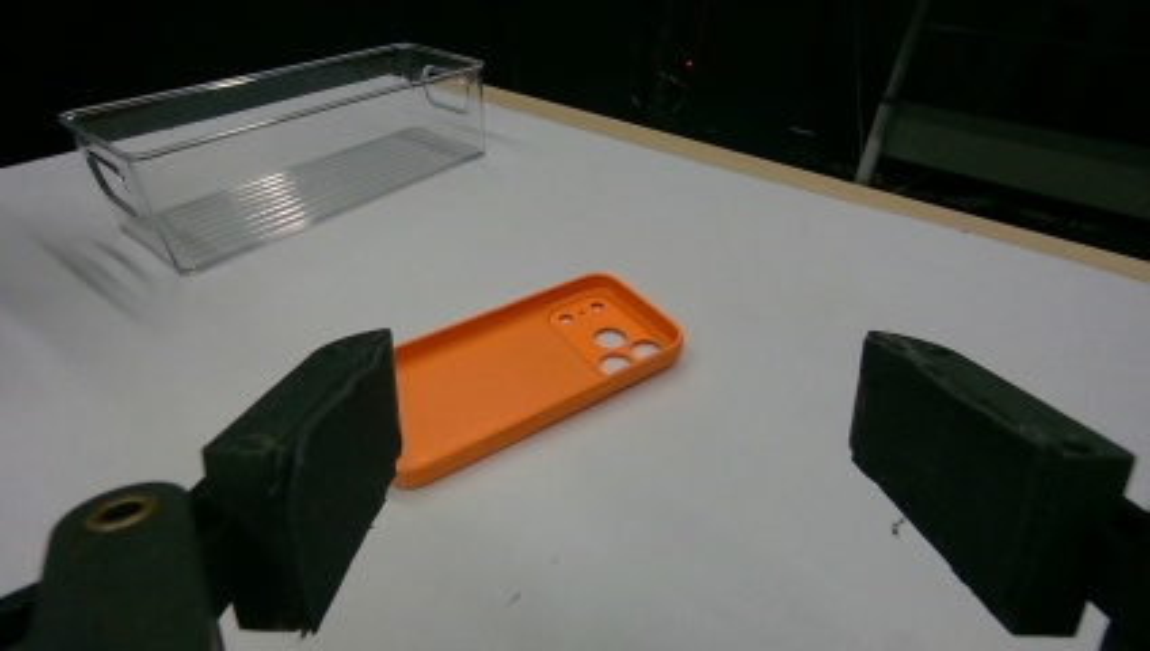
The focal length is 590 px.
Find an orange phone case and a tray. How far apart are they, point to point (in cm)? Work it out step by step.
Orange phone case: pixel (505, 372), depth ≈ 28.1 cm
Tray: pixel (229, 158), depth ≈ 33.0 cm
Gap in the image plane ≈ 20.0 cm
Depth gap = 33.0 − 28.1 = 4.9 cm
Straight-line distance = √(gap in the image plane² + depth gap²) = √(20.0² + 4.9²) = 20.6 cm
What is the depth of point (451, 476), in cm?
23.4
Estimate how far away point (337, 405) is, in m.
0.072
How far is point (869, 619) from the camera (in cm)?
19.2
